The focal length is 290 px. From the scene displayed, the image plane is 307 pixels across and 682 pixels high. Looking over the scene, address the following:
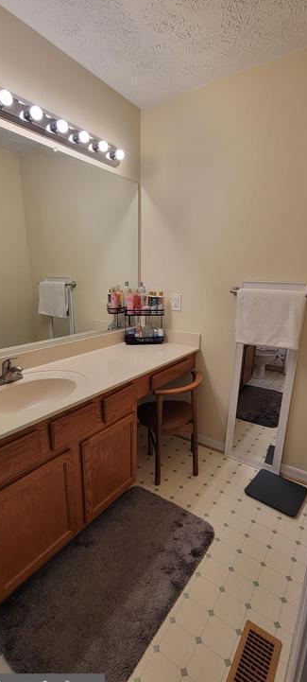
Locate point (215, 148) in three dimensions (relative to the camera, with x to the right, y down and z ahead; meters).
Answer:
(0.38, -1.17, 1.82)

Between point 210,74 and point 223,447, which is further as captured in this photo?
point 223,447

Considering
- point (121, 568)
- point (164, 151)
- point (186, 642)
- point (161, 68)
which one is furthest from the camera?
point (164, 151)

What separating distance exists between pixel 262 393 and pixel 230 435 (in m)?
0.38

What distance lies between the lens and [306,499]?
5.63 feet

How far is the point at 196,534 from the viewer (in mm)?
1448

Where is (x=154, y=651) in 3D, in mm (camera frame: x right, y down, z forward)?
(3, 1099, 1005)

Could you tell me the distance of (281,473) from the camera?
192cm

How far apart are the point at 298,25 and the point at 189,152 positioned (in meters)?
0.73

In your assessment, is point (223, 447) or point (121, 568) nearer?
point (121, 568)

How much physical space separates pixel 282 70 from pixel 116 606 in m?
2.62

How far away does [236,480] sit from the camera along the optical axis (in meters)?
1.87

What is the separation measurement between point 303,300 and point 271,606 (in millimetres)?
1408

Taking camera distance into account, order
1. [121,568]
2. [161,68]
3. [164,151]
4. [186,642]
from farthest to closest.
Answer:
1. [164,151]
2. [161,68]
3. [121,568]
4. [186,642]

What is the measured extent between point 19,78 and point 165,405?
1.94 metres

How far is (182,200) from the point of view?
2.00 meters

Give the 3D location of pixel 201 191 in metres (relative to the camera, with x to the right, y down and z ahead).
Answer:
(0.31, -0.96, 1.91)

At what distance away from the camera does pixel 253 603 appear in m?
1.16

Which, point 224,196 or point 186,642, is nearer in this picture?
point 186,642

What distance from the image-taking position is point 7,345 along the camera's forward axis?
150 cm

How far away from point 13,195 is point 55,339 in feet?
2.51

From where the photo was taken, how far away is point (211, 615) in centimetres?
112

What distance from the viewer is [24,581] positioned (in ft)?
3.81
